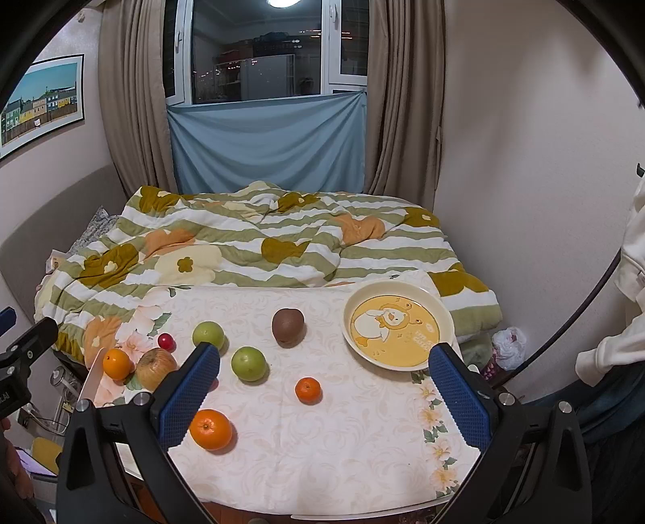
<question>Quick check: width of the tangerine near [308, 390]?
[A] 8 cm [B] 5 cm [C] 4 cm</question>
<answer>[C] 4 cm</answer>
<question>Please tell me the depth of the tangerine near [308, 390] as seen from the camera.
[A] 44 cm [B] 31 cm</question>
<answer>[B] 31 cm</answer>
